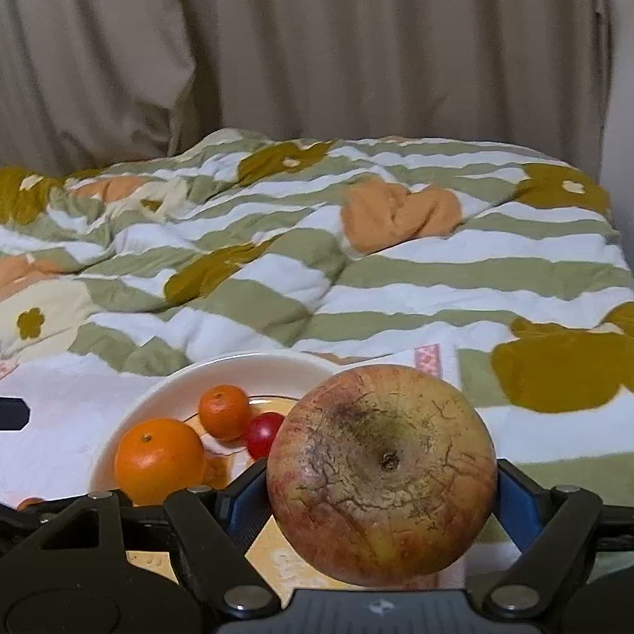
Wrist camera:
In the picture, is the blotchy apple further left or further right than the small red fruit seen at (252, 440)? right
Toward the small red fruit seen at (252, 440): does the blotchy apple go closer to the camera or farther from the camera? farther
Is the blotchy apple narrow enough to fit between gripper fingers that open to 10 centimetres? yes
Along the camera's depth axis, is the blotchy apple closer or farther than the white plate seen at (287, 374)? closer
